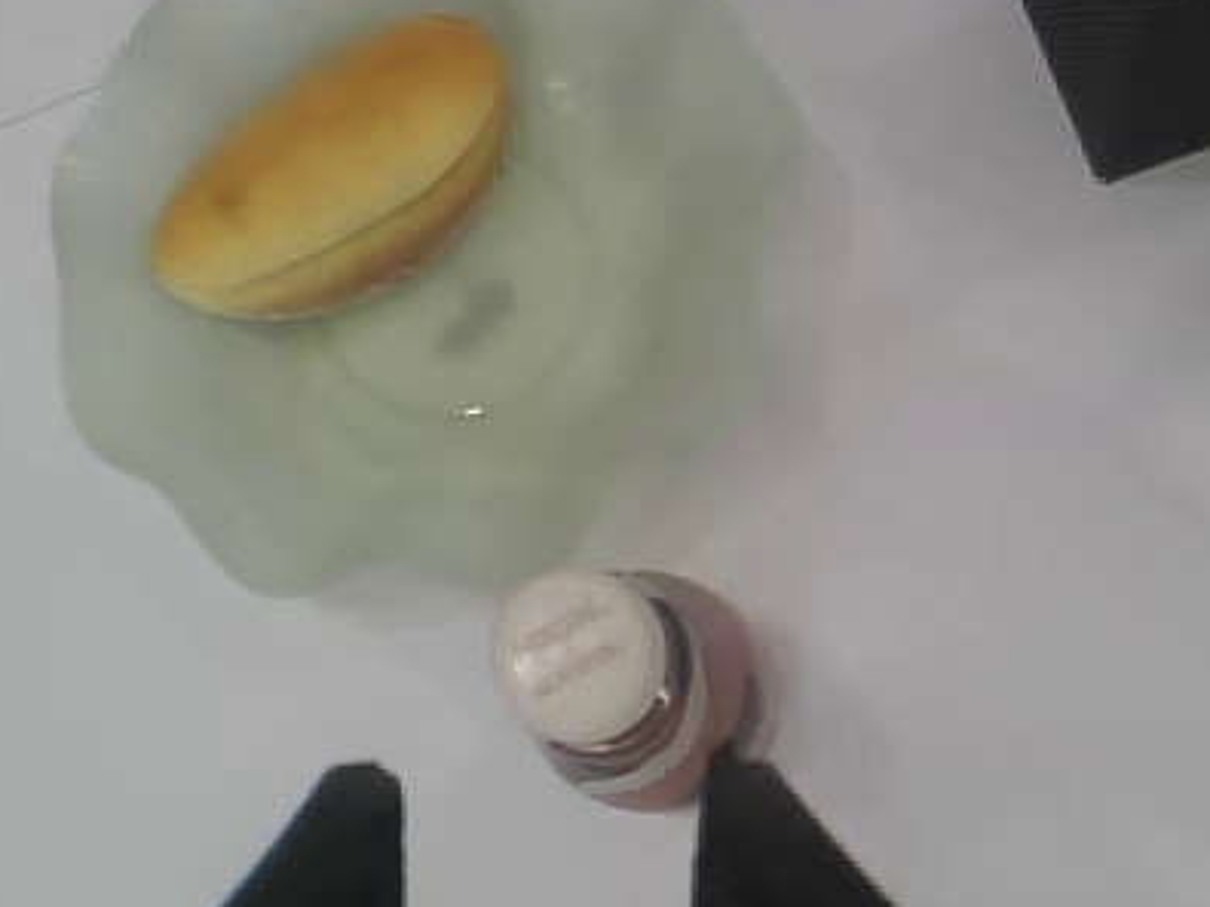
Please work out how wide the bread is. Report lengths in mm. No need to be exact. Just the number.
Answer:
61
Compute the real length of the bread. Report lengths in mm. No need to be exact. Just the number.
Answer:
113
